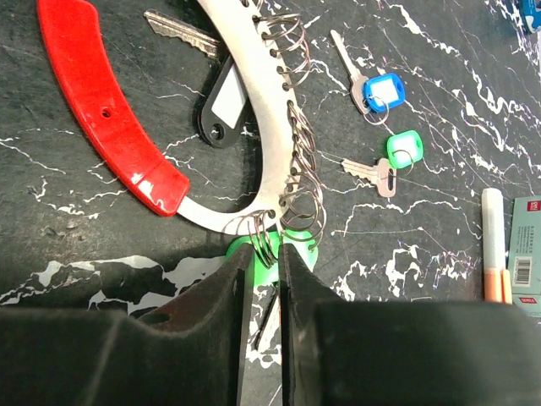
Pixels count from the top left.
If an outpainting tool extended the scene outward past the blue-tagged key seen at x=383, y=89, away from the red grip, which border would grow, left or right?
right

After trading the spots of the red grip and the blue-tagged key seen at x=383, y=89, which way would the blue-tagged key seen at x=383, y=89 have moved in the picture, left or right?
left

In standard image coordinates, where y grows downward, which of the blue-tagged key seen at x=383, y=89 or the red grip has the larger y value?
the red grip

